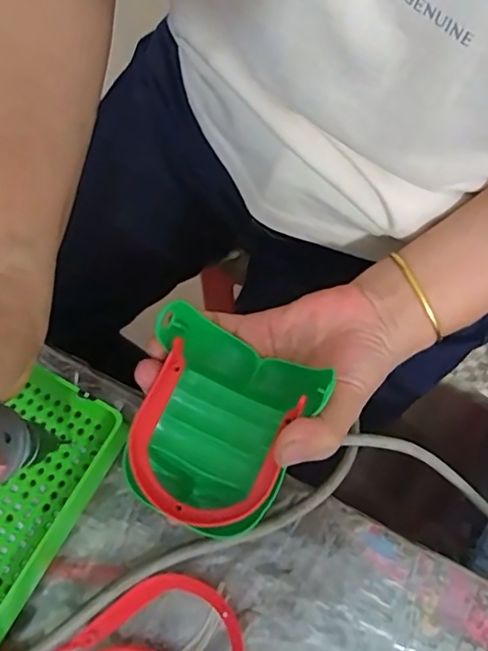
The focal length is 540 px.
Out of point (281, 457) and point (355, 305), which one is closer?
point (281, 457)

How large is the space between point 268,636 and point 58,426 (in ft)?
0.518

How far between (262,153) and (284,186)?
2.6cm

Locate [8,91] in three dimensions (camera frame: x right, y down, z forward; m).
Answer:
(-0.108, -0.108, 0.258)

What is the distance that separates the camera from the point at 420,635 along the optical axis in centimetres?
27.1

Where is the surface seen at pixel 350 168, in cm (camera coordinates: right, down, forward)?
(6.4, -9.3, 31.9)

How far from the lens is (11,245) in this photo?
0.787ft

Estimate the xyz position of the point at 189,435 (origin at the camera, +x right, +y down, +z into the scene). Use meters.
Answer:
(-0.028, 0.057, 0.287)

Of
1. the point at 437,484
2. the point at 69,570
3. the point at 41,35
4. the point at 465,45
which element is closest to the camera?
the point at 465,45

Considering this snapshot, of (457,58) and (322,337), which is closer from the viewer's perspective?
(457,58)

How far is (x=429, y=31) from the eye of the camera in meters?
0.202

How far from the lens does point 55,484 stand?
0.300m

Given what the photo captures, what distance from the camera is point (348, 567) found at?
0.928 feet

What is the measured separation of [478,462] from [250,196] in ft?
1.307

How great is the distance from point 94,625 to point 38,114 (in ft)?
0.826

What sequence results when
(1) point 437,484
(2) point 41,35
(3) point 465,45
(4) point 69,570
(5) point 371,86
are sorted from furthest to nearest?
(1) point 437,484 > (4) point 69,570 > (2) point 41,35 > (5) point 371,86 > (3) point 465,45

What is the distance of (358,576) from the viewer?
0.927 ft

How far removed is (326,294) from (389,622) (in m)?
0.177

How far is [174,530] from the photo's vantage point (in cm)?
29.9

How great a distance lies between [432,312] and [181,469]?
0.167m

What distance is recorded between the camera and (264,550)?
0.957 ft

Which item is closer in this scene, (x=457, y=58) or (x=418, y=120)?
(x=457, y=58)

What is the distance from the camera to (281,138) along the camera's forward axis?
32.3 centimetres
